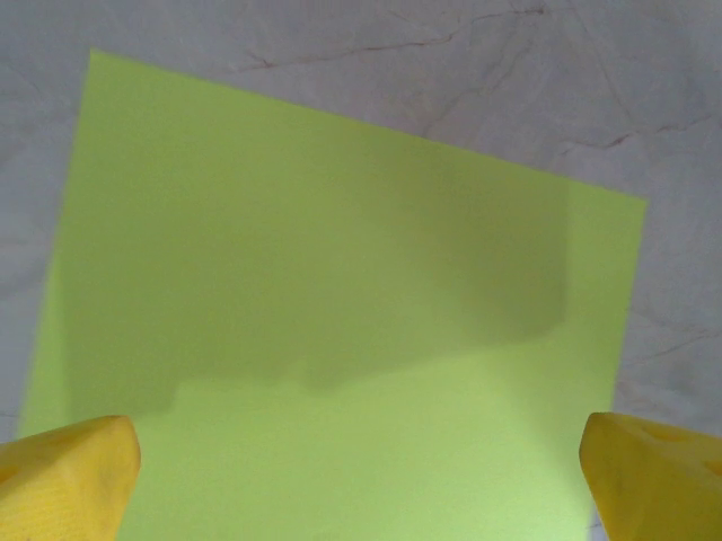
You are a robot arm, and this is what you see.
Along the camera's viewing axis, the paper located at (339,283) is 14 cm out.
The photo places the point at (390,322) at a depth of 14 cm.
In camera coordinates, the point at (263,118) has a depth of 13 cm.
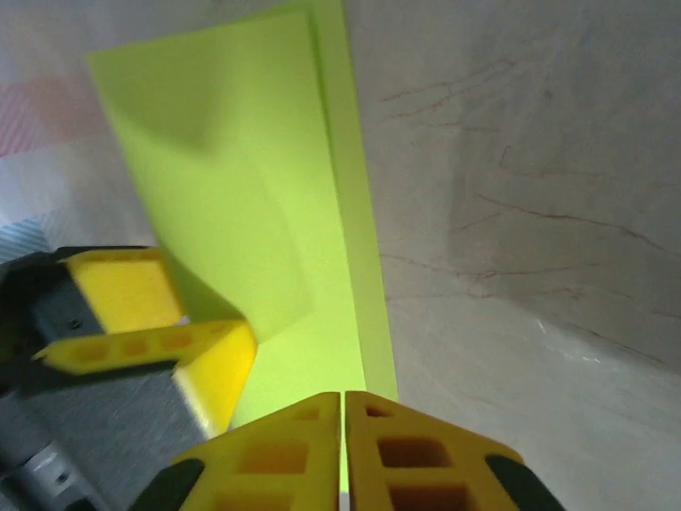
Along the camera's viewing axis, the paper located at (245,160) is 12 cm out.
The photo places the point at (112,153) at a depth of 23 cm.
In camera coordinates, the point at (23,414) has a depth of 11 cm.
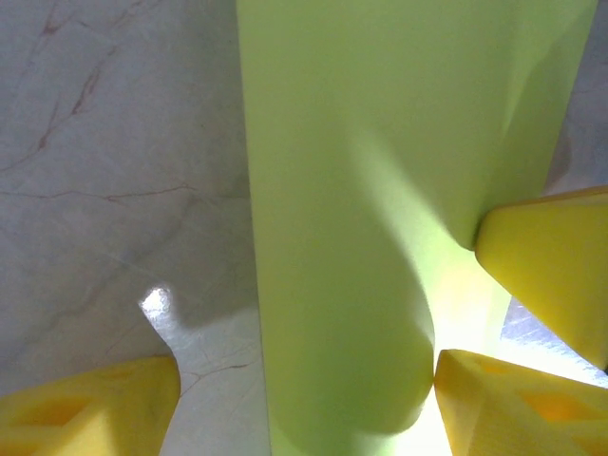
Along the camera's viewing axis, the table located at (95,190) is 7 cm out.
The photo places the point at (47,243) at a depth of 7 cm.
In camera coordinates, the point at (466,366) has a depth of 8 cm.
